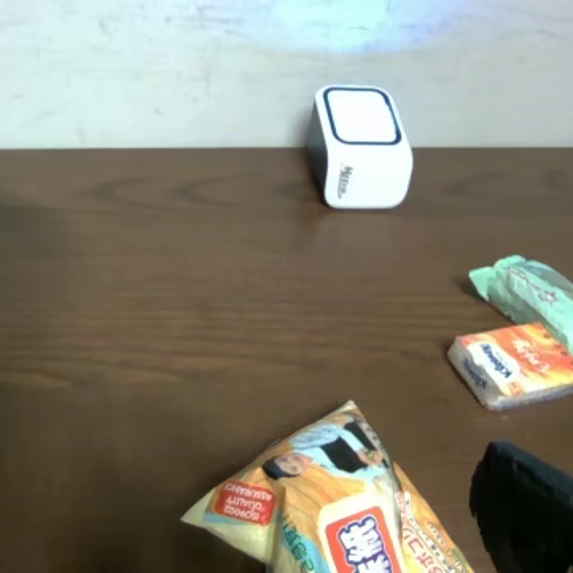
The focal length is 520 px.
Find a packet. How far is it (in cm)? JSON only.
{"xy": [516, 366], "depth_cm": 35.1}
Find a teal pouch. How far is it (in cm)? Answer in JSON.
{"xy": [521, 285], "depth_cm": 41.1}
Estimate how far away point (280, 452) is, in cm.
26.3
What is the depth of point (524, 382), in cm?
34.4
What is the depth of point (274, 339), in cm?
38.7
